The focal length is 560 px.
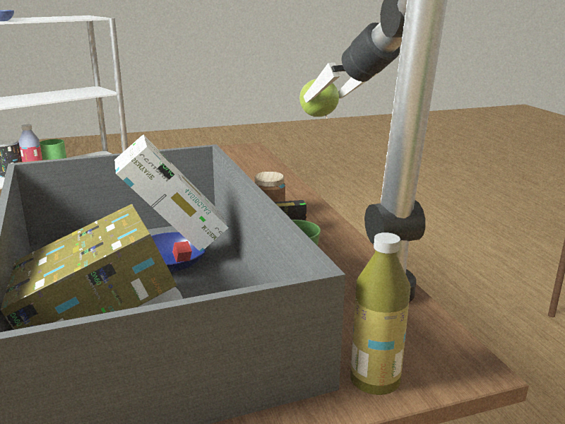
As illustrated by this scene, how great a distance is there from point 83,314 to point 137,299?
6.7 cm

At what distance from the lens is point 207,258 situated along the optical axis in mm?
1054

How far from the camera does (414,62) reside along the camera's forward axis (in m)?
0.755

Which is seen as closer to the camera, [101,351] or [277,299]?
[101,351]

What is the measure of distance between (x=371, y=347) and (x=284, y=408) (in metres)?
0.132

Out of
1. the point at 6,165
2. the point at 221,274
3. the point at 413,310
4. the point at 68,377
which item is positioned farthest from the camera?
the point at 6,165

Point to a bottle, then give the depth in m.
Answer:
[380, 319], 0.672 m

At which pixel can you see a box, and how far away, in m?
(87, 273), 0.693 m

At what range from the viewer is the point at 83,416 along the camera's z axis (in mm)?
600

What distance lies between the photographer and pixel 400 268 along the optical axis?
0.671 metres

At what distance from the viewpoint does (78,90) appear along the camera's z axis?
1.892 meters

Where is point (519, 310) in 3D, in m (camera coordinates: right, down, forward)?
(1.015, 0.422, 2.390)

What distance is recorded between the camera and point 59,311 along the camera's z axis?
2.263 feet

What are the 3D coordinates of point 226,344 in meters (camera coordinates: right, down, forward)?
(-0.064, 0.150, 0.633)

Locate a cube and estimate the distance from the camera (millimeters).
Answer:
(182, 251), 954 millimeters

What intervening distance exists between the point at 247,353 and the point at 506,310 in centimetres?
202.3

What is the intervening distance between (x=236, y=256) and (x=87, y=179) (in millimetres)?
331

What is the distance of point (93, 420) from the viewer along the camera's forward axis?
1.990 ft

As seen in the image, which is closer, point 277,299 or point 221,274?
point 277,299

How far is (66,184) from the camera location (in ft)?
3.553
